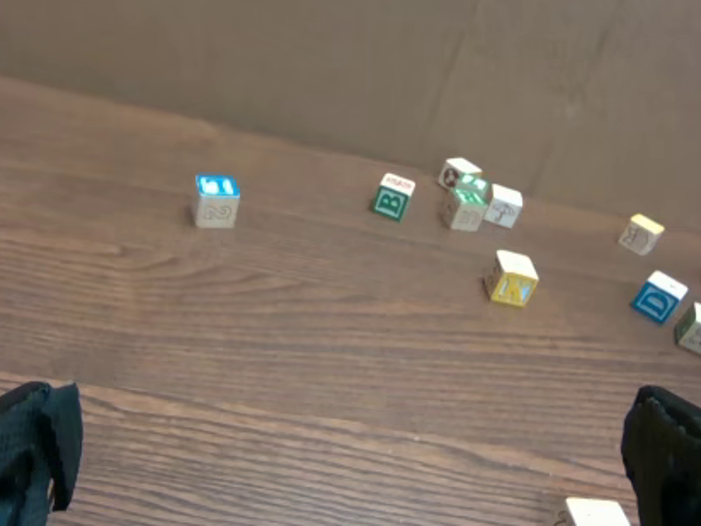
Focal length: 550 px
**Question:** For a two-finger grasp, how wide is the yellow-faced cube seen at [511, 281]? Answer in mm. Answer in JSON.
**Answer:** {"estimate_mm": 35}

